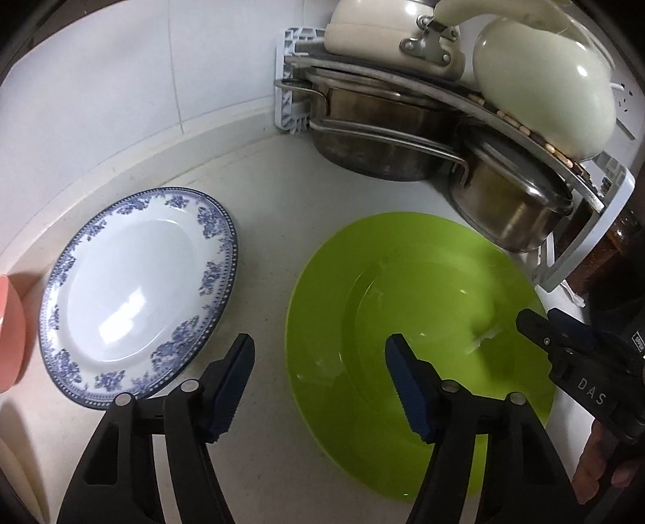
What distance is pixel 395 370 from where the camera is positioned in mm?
97

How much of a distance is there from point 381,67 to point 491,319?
0.246m

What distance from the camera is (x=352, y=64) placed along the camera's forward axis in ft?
0.579

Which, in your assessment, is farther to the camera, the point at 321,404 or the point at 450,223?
the point at 450,223

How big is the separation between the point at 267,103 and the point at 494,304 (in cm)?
36.2

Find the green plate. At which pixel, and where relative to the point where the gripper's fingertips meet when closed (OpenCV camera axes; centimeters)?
(419,322), offset (7.0, -0.1, 3.0)

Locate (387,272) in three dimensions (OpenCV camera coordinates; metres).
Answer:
(0.051, -0.001, 0.181)

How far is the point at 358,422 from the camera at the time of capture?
0.369 ft

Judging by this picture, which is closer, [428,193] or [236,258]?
[236,258]

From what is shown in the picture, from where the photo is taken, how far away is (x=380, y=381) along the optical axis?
0.443 ft

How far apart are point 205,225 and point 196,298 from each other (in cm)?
6.9

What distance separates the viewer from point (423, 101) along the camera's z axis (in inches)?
7.11

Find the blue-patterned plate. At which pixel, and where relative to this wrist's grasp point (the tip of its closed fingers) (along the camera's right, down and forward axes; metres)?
(137, 290), offset (-0.146, -0.022, 0.029)

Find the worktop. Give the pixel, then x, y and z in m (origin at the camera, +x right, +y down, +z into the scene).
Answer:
(274, 209), at (-0.042, -0.059, 0.221)

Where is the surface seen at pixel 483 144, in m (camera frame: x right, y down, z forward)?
(0.154, -0.122, 0.172)

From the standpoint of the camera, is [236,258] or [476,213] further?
[476,213]

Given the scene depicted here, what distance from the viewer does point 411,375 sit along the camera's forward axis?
3.18 inches

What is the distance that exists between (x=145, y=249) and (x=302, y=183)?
6.74 inches

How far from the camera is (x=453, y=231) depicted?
19.7cm

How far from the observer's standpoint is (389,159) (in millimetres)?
241
